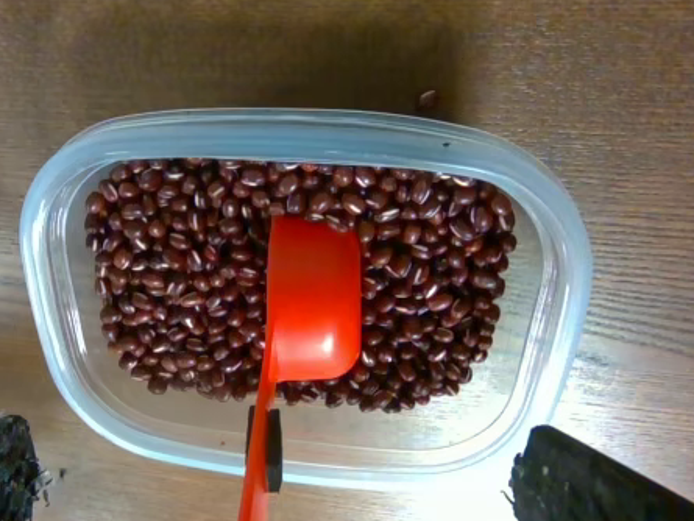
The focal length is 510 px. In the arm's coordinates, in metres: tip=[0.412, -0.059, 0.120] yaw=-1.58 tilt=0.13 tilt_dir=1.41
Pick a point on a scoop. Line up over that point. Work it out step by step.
Scoop: at (312, 269)
Spot straight below the gripper: (310, 298)
Offset right in the image ≈ -0.001 m
Offset up in the image ≈ 0.007 m
Image right, in the arm's axes = (cos(yaw), sin(yaw)) = (cos(-1.58), sin(-1.58)) = (-0.009, -1.000)
Image up, in the arm's axes = (-sin(yaw), cos(yaw)) = (1.000, -0.009)
Move = offset right * image right + offset up * image up = -0.001 * (-0.009, -1.000) + 0.007 * (1.000, -0.009) = (0.007, 0.001) m
New position = tip + move = (0.412, -0.059) + (0.007, 0.001) = (0.419, -0.058) m
Length of the move = sqrt(0.007^2 + 0.001^2) = 0.007 m
Lined up to begin with (within 0.02 m)? 0.007 < 0.02, so yes
